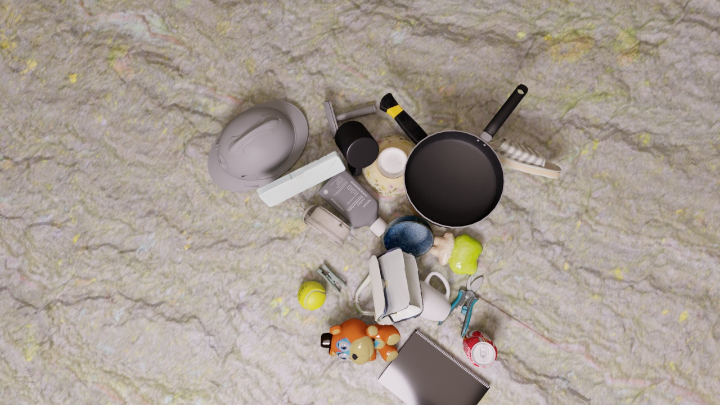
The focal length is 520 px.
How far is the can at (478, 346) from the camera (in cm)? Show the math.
Edges: (466, 334), (491, 364)
Physical size across the line of sight ≈ 8.5 cm
Size in the image = √((491 - 466)² + (364 - 334)²) = 39 px
Depth = focal length × physical size / size in the image = 520 × 8.5 / 39 = 113.3 cm
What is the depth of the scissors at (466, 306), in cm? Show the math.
Edges: (482, 275), (461, 337)
Physical size across the line of sight ≈ 15.1 cm
Size in the image = √((482 - 461)² + (337 - 275)²) = 65 px
Depth = focal length × physical size / size in the image = 520 × 15.1 / 65 = 120.8 cm
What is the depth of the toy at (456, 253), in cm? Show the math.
Edges: (429, 250), (482, 250)
Physical size across the line of sight ≈ 12.1 cm
Size in the image = 482 - 429 = 53 px
Depth = focal length × physical size / size in the image = 520 × 12.1 / 53 = 118.7 cm
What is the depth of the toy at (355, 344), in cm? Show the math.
Edges: (320, 336), (398, 350)
Physical size across the line of sight ≈ 17.6 cm
Size in the image = √((398 - 320)² + (350 - 336)²) = 79 px
Depth = focal length × physical size / size in the image = 520 × 17.6 / 79 = 115.8 cm
